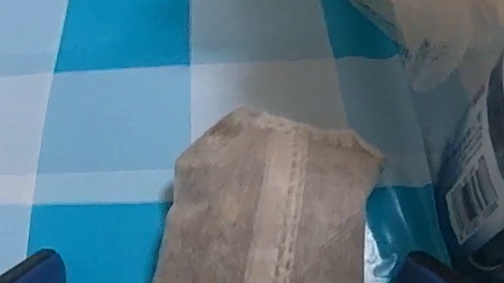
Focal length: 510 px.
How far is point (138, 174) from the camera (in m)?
0.168
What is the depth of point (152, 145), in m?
0.174
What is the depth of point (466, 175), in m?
0.139
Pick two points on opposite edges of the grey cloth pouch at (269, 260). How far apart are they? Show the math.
Actual size ≈ 5.7 cm
Endpoints: (164, 239), (363, 280)
Apparent size = sqrt((363 - 164)^2 + (280 - 239)^2) = 203 px
